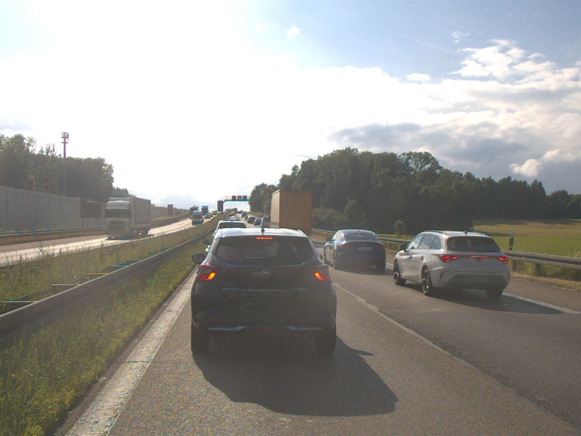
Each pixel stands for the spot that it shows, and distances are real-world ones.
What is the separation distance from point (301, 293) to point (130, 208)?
61.0m

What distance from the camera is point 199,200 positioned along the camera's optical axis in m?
7.55

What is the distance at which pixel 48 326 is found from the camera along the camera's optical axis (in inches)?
259

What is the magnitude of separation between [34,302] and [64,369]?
3.33 ft

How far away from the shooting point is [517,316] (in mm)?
11701

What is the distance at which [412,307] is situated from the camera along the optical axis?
1257cm

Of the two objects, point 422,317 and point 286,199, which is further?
point 286,199

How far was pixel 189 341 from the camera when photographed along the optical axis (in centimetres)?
863

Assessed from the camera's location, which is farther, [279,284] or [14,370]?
[279,284]

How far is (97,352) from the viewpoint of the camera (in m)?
7.51

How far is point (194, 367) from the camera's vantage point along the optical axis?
734 cm

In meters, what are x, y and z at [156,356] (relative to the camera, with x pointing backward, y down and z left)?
(-7.51, 1.53, 1.54)

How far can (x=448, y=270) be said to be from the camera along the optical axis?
46.7ft

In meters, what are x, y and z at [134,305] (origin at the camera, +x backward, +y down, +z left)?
(-10.67, 1.36, 2.56)

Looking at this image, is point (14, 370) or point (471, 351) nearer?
point (14, 370)

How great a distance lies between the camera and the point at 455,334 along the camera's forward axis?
31.1 ft

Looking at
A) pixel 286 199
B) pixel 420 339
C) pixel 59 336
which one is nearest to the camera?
pixel 59 336

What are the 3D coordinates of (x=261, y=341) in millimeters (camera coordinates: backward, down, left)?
(-8508, 1530, 374)

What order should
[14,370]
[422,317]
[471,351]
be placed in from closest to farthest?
[14,370] < [471,351] < [422,317]

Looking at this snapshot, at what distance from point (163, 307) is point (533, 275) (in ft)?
41.4

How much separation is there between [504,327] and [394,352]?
3118mm

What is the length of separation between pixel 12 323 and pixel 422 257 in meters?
11.5

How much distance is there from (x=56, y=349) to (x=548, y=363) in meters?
5.33
